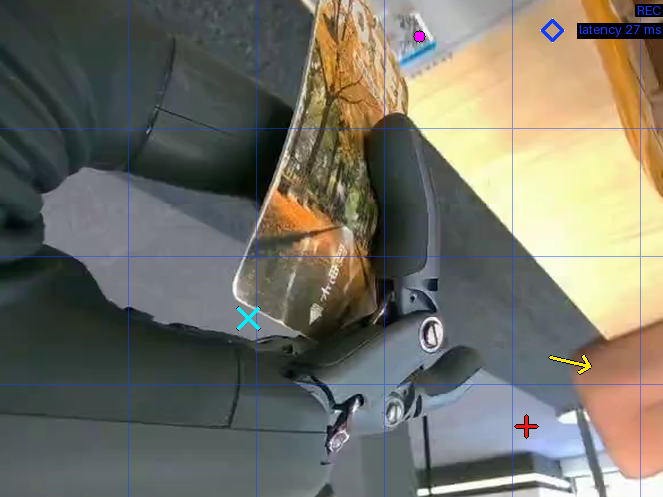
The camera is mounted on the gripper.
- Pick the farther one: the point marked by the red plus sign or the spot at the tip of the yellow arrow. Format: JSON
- {"result": "point marked by the red plus sign"}
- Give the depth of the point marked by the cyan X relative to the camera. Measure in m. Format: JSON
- {"result_m": 2.261}
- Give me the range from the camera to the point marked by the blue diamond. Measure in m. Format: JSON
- {"result_m": 0.223}
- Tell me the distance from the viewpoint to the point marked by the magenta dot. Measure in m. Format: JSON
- {"result_m": 0.196}
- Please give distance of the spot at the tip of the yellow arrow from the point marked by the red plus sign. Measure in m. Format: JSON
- {"result_m": 3.877}
